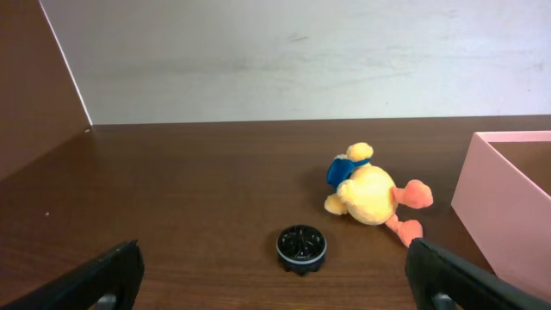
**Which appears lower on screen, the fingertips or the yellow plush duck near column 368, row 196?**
the fingertips

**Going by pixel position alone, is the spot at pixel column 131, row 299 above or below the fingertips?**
below

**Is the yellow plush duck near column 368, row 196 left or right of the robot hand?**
right

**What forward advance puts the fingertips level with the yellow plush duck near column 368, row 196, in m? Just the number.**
0.183

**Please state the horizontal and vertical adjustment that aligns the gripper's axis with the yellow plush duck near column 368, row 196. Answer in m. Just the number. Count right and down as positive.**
(0.100, 0.102)

